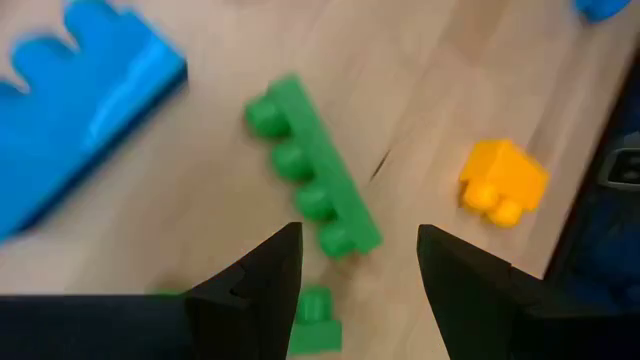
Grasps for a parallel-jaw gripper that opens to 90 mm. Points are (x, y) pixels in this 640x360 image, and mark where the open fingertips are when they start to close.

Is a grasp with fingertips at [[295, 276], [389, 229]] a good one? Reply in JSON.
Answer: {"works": false, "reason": "slips"}

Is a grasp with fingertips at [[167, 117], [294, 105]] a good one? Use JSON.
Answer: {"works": false, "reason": "finger_hits_object"}

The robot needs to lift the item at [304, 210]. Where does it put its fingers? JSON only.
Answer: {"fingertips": [[272, 192], [340, 153]]}

